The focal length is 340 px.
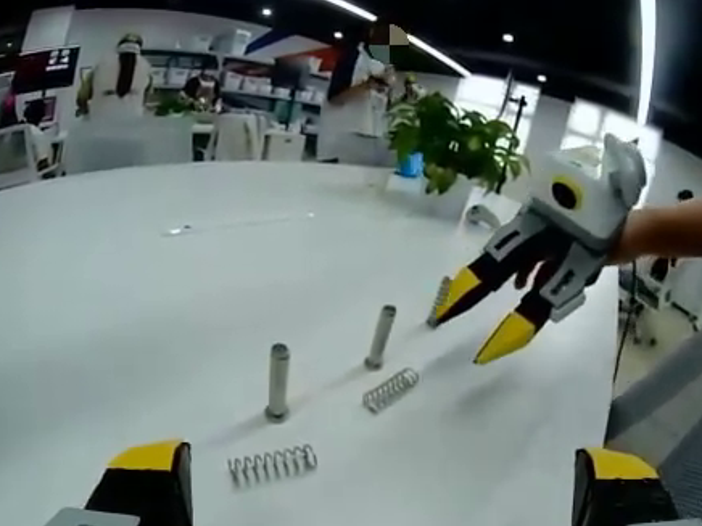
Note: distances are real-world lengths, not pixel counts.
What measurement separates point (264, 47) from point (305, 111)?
5.078 ft

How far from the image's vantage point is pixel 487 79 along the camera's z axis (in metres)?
4.583

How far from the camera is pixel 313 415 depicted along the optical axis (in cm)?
21.8

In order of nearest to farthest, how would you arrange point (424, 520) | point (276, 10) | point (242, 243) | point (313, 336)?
point (424, 520), point (313, 336), point (242, 243), point (276, 10)

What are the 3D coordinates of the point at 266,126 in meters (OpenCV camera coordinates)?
(-0.790, -1.249, 2.873)

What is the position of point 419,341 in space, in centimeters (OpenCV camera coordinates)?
(6.7, 7.8, 32.4)

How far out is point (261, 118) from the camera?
8.914 ft

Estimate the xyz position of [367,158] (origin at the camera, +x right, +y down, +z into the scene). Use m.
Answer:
(0.070, -0.489, 1.538)

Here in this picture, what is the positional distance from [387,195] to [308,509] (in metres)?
0.900

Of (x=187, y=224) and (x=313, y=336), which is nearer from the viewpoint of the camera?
(x=313, y=336)

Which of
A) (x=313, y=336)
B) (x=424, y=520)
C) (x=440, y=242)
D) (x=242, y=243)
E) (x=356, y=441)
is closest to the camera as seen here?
(x=424, y=520)

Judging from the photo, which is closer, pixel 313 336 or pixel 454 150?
pixel 313 336

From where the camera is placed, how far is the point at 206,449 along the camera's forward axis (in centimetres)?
17.2

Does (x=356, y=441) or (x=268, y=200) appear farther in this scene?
(x=268, y=200)

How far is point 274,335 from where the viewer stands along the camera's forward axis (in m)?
0.293

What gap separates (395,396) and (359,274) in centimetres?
21.6

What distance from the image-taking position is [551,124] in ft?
13.425

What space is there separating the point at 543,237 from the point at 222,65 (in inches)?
207.20

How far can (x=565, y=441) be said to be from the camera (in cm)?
21.3

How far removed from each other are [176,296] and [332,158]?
1399 millimetres

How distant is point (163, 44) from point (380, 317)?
526.0 cm

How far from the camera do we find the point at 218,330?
0.282 meters

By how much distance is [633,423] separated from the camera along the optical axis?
23.6cm
